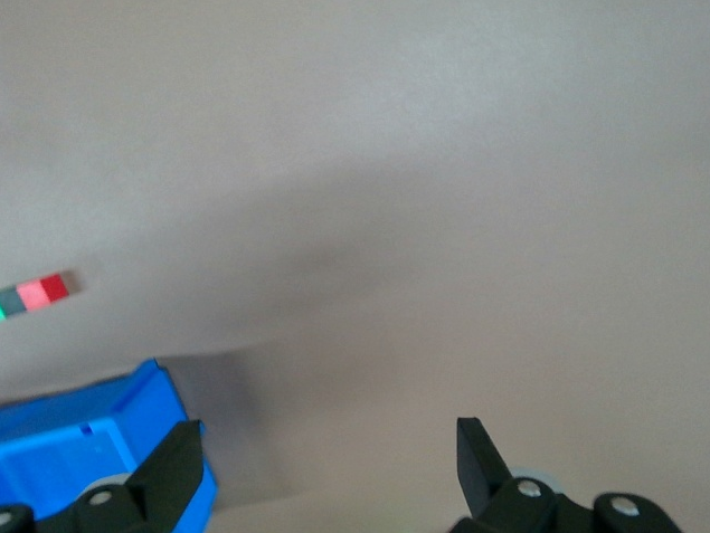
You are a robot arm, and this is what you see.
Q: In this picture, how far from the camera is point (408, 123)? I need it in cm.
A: 51.7
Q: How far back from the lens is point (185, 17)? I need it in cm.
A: 49.6
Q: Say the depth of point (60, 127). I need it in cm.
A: 53.8
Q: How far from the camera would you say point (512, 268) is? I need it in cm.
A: 56.2
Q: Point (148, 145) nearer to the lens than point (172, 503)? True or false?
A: false
